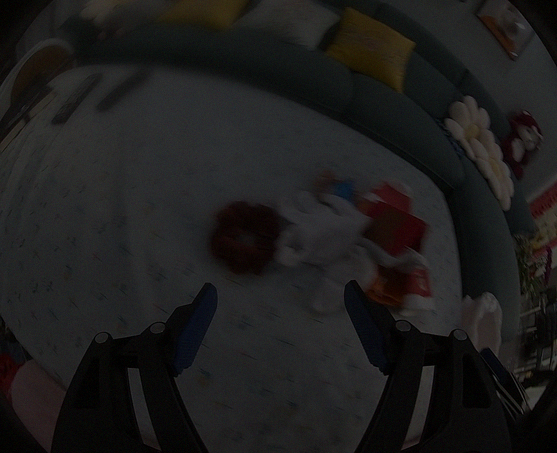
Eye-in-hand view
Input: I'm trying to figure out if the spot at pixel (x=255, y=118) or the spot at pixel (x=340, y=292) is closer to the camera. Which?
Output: The spot at pixel (x=340, y=292).
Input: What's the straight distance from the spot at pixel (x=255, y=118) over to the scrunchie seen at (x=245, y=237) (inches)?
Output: Approximately 8.9 in.
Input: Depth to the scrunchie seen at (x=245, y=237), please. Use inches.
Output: Approximately 8.9 in.
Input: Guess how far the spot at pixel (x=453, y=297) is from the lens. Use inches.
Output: Approximately 12.0 in.
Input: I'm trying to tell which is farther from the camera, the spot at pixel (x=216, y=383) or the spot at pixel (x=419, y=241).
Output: The spot at pixel (x=419, y=241).
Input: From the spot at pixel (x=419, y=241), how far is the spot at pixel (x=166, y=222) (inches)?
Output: Approximately 11.5 in.
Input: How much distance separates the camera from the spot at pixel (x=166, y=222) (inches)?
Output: Approximately 8.5 in.
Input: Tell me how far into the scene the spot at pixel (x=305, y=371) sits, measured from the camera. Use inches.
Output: Approximately 7.5 in.
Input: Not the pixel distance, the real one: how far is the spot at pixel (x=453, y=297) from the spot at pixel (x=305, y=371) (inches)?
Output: Approximately 13.3 in.
